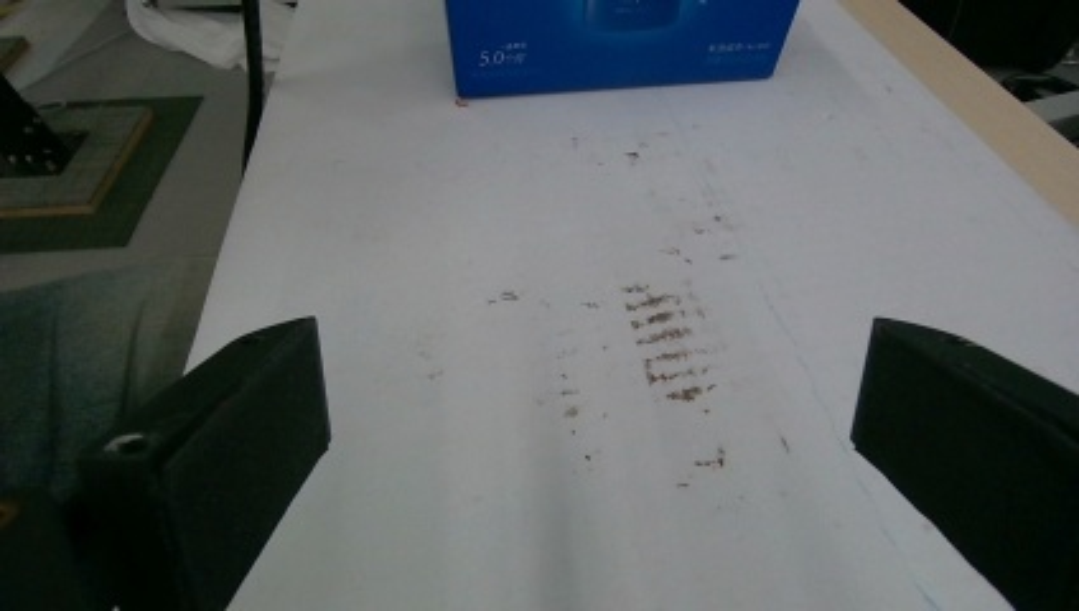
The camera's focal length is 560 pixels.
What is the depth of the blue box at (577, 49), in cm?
41.2
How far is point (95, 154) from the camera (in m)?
1.395
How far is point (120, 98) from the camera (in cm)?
159.8
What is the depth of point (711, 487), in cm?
23.3
